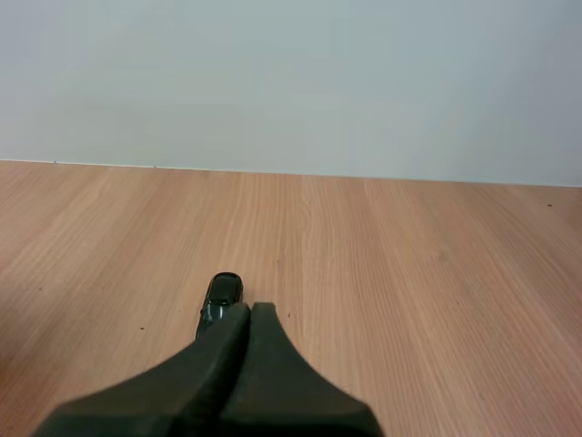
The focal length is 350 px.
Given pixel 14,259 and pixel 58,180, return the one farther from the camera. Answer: pixel 58,180
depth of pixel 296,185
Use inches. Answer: 18.1
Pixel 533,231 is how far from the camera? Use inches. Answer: 15.7
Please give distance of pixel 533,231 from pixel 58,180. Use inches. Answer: 22.6
